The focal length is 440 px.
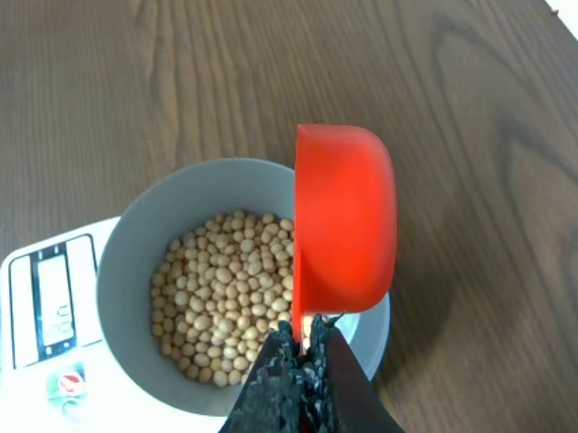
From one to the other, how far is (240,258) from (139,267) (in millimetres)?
52

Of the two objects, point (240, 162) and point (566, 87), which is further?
point (566, 87)

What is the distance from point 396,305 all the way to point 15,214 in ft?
0.859

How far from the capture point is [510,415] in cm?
25.0

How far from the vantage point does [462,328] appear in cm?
27.0

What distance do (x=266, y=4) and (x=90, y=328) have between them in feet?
0.972

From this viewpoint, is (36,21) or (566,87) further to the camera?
(36,21)

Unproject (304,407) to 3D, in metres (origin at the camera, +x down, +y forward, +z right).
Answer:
(0.030, 0.070, 0.003)

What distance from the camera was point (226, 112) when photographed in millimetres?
336

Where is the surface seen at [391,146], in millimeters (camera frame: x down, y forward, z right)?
(-52, 324, 76)

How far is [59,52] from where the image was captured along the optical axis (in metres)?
0.361

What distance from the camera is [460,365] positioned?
0.262 metres

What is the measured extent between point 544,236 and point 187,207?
0.767 ft

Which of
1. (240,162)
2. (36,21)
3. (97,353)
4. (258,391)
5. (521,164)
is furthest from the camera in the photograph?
(36,21)

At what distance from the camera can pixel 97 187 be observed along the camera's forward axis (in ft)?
1.019

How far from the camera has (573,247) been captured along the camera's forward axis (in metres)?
0.291

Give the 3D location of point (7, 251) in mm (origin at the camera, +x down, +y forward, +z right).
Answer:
(23, 292, -186)

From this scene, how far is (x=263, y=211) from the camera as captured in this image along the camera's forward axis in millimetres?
248

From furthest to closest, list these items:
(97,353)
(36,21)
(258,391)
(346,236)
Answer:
(36,21)
(97,353)
(346,236)
(258,391)

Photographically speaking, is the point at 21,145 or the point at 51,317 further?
the point at 21,145

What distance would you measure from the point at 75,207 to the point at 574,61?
404 millimetres

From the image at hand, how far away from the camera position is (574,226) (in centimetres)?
29.7

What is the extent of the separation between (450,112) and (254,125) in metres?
0.150
